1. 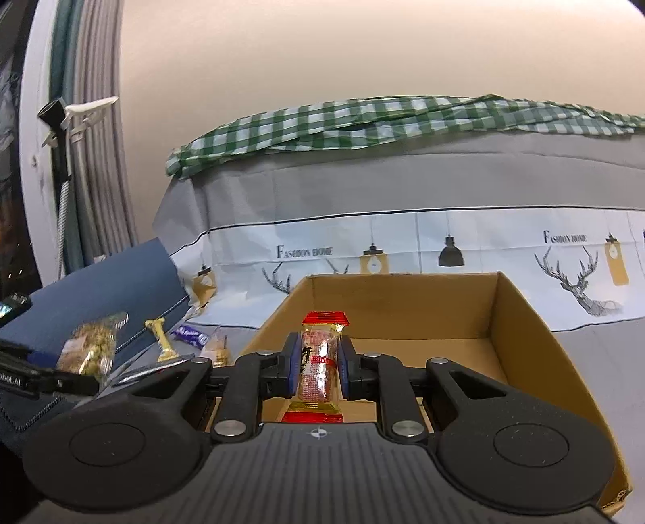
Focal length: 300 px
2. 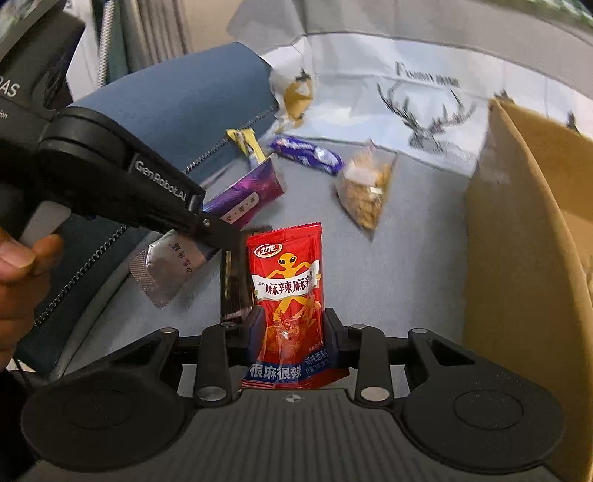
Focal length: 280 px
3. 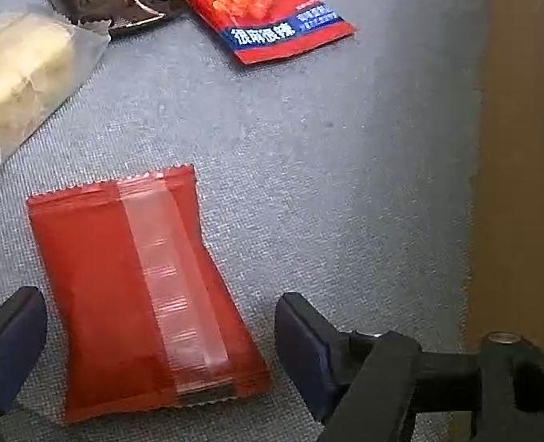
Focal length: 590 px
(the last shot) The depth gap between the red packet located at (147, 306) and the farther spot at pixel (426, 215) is 6.0 cm.
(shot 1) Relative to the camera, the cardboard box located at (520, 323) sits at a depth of 28.6 cm.
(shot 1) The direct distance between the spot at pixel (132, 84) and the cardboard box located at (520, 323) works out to 138.1 cm.
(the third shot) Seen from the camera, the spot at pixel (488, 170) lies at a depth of 20.4 cm.
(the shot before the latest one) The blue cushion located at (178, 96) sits 27.7 cm from the camera.
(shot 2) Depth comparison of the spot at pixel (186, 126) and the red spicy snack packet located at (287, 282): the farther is the spot at pixel (186, 126).
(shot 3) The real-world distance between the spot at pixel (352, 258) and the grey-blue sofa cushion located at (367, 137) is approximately 5.0 cm.
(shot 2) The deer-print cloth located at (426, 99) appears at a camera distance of 42.0 cm.
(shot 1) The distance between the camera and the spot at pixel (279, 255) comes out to 68.7 cm.
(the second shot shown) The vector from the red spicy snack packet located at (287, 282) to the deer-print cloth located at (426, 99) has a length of 47.3 cm.
